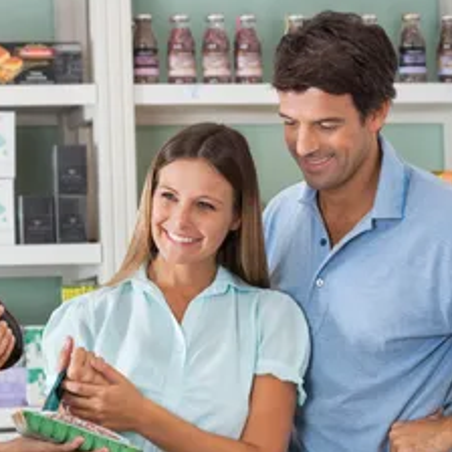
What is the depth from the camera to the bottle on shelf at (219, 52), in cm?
470.7
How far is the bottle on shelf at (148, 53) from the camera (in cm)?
468.4
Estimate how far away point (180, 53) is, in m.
4.684
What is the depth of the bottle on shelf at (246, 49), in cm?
472.3
